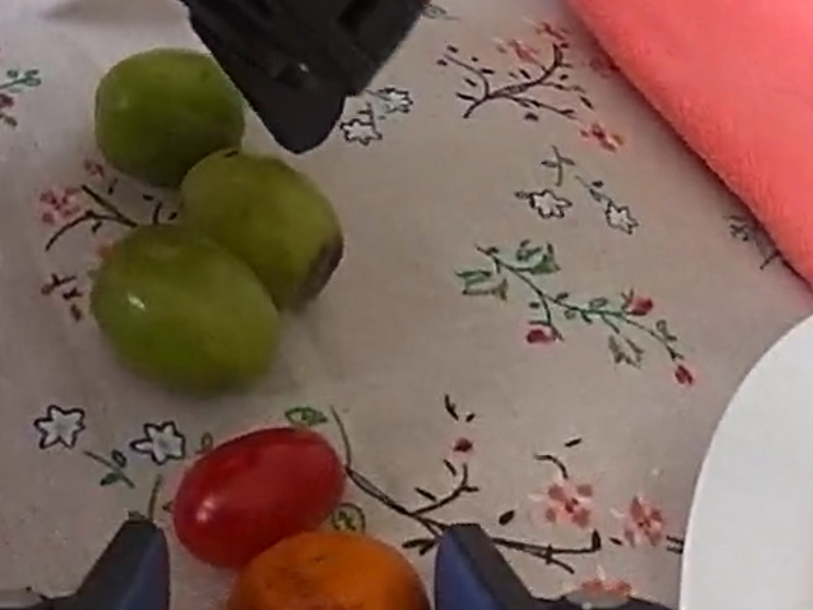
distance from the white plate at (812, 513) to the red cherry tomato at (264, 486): 10.8 cm
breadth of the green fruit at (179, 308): 3.5 cm
